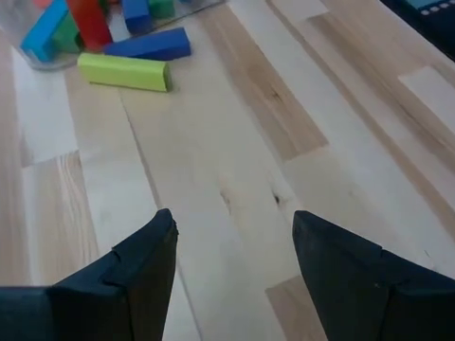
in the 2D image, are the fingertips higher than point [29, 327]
yes
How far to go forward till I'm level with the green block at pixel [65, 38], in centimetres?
approx. 21.1 centimetres
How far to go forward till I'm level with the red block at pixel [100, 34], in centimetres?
approx. 21.0 centimetres
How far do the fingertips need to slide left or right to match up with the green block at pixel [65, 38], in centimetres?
14.1 centimetres to the left
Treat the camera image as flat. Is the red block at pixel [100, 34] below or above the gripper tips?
above
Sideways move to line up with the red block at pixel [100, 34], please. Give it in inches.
4.3 inches to the left
